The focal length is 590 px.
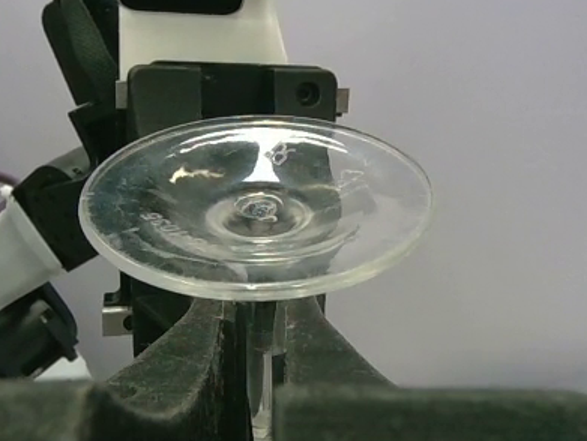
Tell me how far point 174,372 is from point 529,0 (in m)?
0.64

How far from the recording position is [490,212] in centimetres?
70.3

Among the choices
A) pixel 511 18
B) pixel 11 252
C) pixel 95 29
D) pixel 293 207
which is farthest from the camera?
pixel 511 18

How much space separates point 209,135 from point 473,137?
577 mm

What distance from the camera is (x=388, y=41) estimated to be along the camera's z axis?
630 mm

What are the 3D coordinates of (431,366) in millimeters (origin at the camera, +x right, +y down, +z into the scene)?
(184, 195, 792)

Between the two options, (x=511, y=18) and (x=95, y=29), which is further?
(x=511, y=18)

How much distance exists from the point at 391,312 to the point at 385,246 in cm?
67.1

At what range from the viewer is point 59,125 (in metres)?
0.68

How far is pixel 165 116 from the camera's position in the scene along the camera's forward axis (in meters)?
0.18

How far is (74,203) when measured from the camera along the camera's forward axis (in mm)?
313

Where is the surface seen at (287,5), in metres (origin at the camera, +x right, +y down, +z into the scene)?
(-0.007, -0.230, 0.621)

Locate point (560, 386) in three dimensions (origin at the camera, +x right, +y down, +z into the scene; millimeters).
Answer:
(359, 223, 797)

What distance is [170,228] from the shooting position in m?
0.12

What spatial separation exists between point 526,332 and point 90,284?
1.860 feet

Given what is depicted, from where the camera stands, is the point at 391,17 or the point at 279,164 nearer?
the point at 279,164

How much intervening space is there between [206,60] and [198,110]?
0.107 ft

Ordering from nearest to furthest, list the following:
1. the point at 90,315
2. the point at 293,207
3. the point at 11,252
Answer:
the point at 293,207
the point at 11,252
the point at 90,315

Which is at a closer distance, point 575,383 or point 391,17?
point 391,17

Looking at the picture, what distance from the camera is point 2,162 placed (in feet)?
2.30

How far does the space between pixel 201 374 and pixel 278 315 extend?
0.100ft

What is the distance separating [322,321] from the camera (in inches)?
4.03

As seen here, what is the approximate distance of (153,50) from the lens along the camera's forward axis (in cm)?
20.5
